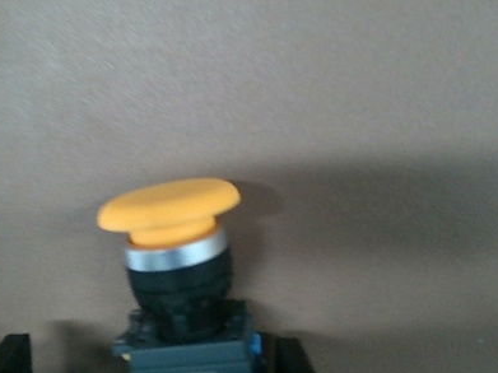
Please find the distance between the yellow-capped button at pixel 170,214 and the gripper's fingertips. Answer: approx. 63 millimeters
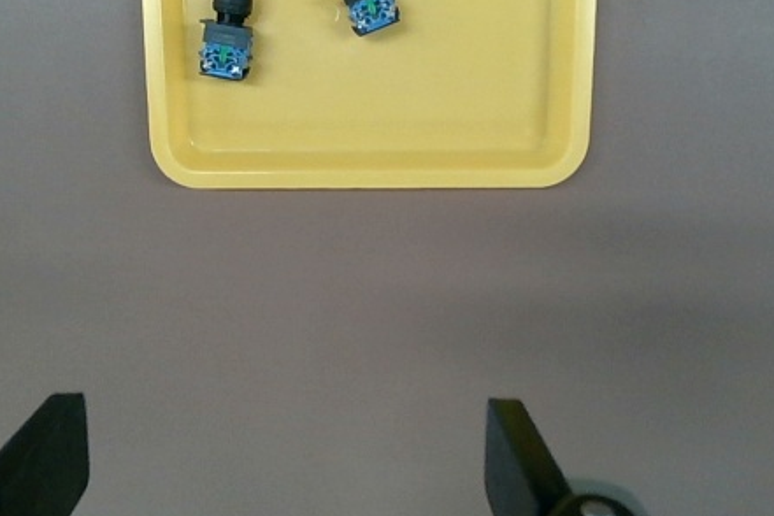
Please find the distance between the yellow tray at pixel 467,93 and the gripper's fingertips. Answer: approx. 407 millimeters
